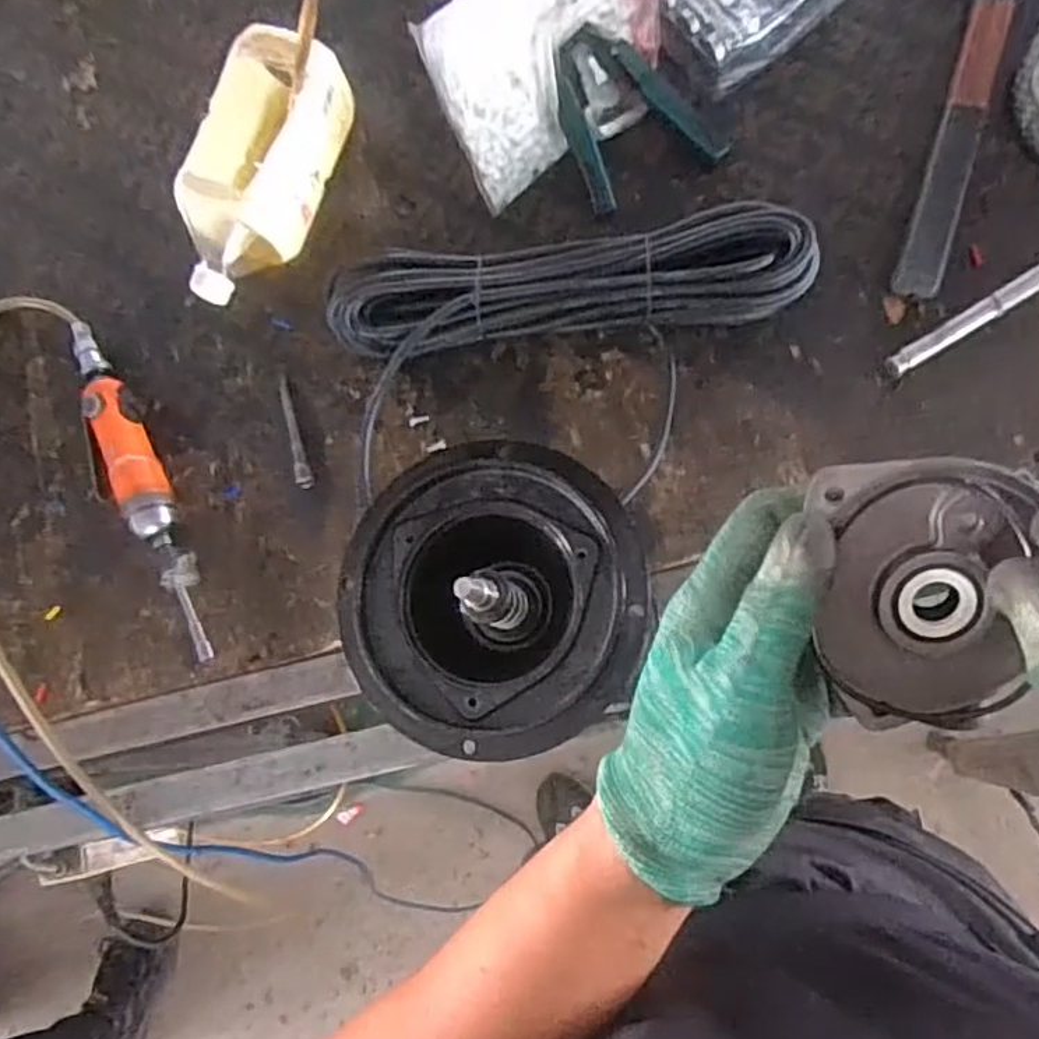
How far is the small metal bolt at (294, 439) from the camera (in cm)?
66.9
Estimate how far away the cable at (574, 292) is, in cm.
62.4
